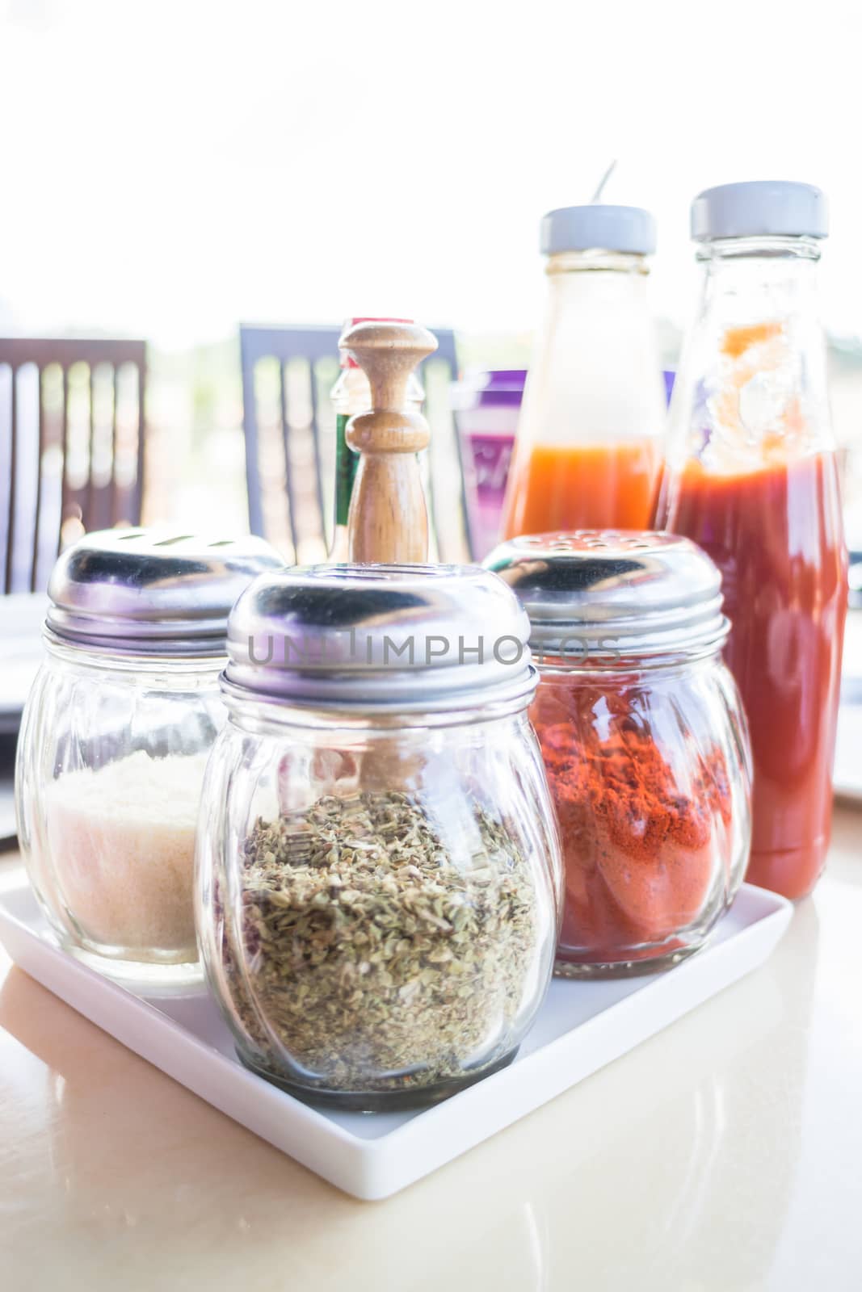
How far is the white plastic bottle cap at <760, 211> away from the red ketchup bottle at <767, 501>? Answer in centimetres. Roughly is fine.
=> 9cm
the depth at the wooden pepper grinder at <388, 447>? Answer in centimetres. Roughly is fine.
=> 43cm
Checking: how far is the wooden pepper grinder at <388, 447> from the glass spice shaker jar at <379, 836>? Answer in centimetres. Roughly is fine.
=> 11cm
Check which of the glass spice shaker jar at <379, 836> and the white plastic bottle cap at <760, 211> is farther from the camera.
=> The white plastic bottle cap
